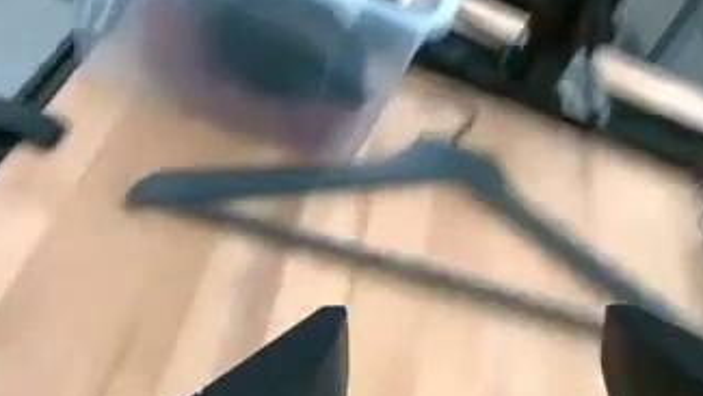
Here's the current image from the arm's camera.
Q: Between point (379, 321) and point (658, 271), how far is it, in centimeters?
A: approx 27.5 cm
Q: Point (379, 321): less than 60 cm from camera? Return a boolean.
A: True
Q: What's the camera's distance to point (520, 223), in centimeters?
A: That's 56.1 cm.
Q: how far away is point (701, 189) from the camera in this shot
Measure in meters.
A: 0.686 m from the camera.
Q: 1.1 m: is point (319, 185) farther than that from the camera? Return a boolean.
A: False
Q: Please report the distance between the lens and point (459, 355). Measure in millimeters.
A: Its depth is about 456 mm.
